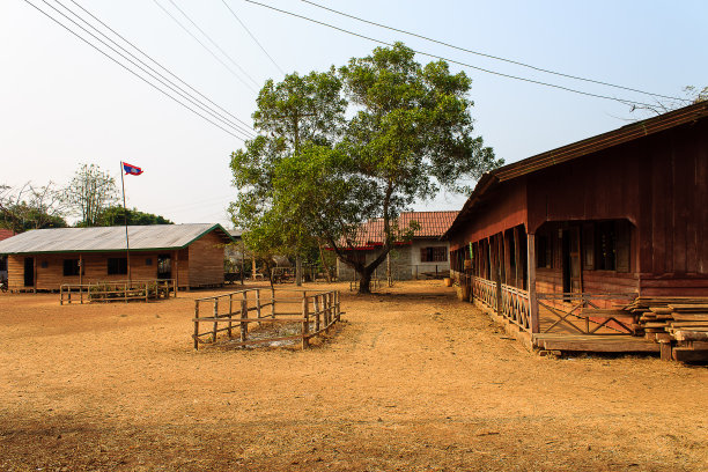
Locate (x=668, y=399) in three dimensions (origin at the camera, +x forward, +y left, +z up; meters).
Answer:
(6.39, -3.90, -2.03)

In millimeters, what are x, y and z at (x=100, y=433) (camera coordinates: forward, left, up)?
(5469, 2701, -2098)

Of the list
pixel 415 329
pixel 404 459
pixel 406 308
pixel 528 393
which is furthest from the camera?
pixel 406 308

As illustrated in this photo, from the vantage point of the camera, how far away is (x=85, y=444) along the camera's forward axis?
5086mm

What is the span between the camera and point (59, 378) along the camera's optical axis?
27.7ft

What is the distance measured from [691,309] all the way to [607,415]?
13.4 feet

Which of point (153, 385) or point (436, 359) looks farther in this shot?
point (436, 359)

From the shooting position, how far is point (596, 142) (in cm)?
901

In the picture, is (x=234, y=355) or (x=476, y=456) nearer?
(x=476, y=456)

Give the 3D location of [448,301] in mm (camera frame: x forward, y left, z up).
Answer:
(21969, -4028, -2793)

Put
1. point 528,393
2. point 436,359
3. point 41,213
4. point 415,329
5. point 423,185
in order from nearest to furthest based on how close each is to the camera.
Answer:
point 528,393 → point 436,359 → point 415,329 → point 423,185 → point 41,213

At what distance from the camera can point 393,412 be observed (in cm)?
611

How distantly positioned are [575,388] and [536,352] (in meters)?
2.33

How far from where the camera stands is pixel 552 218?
9.72m

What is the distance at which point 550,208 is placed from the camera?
31.9 feet

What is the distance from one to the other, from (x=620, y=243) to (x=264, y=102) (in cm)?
2103

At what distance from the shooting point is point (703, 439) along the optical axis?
488 centimetres

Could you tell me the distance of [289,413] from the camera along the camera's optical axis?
614 cm

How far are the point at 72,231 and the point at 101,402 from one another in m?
33.7

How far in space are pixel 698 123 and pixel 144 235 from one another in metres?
30.6

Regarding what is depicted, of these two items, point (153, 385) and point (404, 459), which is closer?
point (404, 459)

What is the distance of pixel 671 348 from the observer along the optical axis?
8609 millimetres

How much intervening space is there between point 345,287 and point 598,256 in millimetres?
21746
